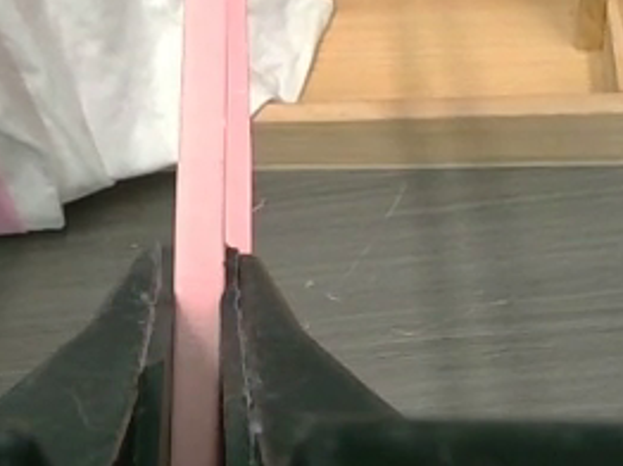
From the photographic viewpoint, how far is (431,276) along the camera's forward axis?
58.4cm

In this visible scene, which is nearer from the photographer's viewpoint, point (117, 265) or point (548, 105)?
point (548, 105)

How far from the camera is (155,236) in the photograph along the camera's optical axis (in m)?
0.631

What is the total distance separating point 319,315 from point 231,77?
44.9 centimetres

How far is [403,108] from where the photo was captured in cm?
59.4

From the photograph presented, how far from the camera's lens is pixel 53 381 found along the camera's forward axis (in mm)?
91

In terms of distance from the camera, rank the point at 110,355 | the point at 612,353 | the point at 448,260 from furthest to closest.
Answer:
1. the point at 448,260
2. the point at 612,353
3. the point at 110,355

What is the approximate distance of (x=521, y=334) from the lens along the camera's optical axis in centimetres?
55.5

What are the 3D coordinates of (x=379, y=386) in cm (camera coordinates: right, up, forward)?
(3.8, -8.7, 55.0)

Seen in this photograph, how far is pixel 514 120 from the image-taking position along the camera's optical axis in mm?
581

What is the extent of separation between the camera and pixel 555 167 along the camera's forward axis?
61.3 cm

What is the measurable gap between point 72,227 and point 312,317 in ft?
0.622

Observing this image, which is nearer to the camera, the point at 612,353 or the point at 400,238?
the point at 612,353

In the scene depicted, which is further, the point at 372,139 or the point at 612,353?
the point at 372,139

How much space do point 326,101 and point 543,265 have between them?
0.632 feet

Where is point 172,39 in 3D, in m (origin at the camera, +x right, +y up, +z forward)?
(-0.093, 0.129, 0.610)

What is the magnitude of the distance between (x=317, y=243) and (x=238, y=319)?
498mm

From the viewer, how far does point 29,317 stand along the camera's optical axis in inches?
24.04

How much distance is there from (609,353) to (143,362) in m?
0.483

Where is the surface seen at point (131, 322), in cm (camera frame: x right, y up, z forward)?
(-2.1, -1.0, 10.9)

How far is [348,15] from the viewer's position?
2.342 feet

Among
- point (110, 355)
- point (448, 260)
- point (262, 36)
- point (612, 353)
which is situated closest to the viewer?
point (110, 355)

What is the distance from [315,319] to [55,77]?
0.215 metres
